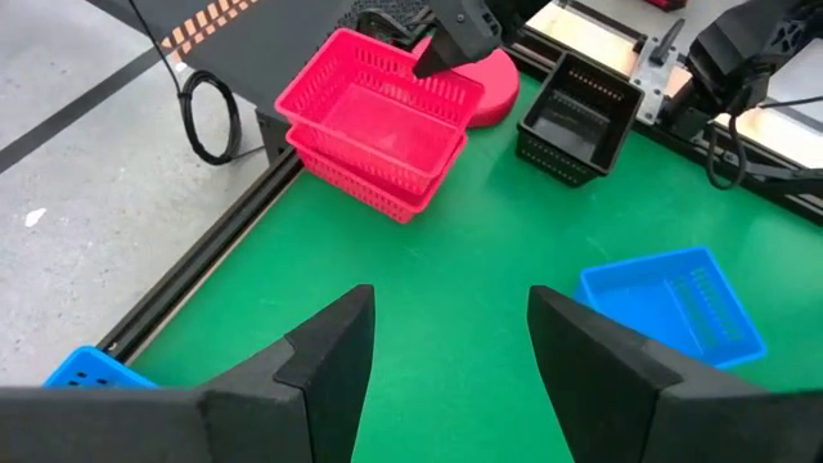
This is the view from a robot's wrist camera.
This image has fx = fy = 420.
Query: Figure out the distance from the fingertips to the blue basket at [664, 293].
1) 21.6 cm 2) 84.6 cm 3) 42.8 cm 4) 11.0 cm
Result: 3
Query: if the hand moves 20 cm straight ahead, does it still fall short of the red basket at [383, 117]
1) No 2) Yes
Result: 2
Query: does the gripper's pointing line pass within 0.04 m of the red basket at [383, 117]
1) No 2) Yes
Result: 1
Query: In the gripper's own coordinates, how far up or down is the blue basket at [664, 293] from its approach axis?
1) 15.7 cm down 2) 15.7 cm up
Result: 1
